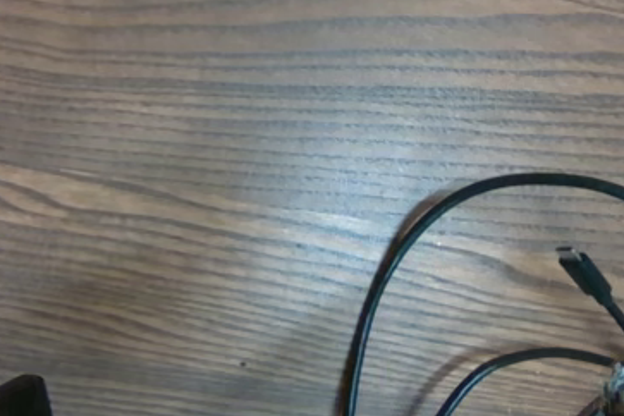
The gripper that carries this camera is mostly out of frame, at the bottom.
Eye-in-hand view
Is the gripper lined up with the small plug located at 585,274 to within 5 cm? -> no
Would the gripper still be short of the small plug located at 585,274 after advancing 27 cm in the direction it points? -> no
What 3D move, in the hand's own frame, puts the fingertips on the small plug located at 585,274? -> right 11.6 cm, down 6.7 cm, forward 14.9 cm
